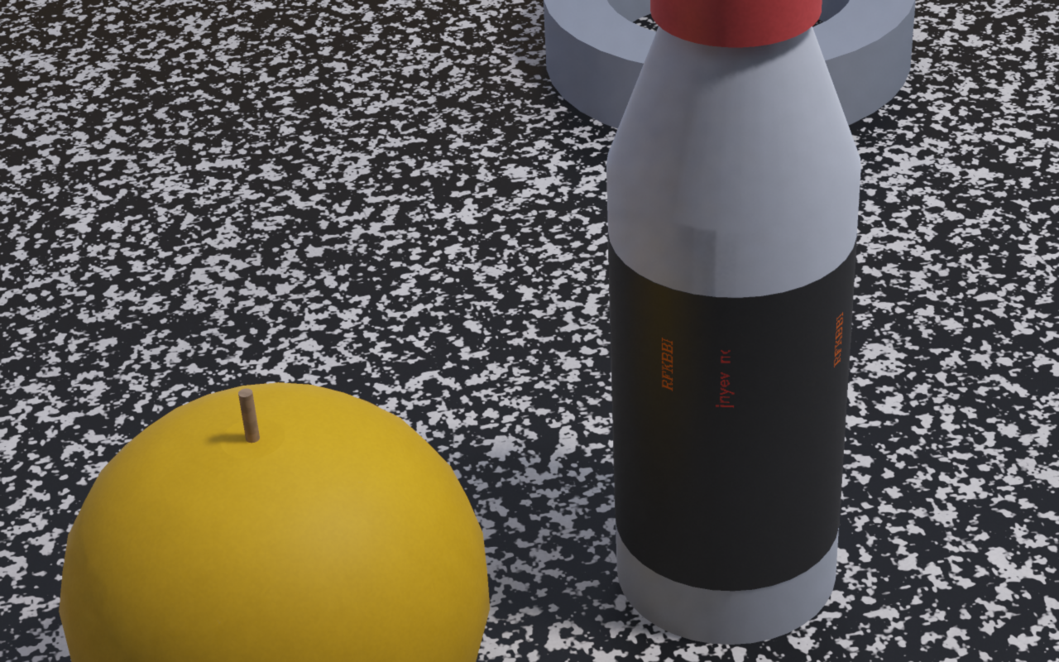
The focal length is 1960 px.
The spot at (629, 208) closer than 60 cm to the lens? yes
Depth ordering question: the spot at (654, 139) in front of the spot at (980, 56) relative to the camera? yes
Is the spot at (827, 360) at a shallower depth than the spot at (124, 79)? yes
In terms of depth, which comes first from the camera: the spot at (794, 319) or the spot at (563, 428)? the spot at (794, 319)
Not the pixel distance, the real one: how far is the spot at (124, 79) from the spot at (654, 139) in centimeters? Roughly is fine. 31 cm
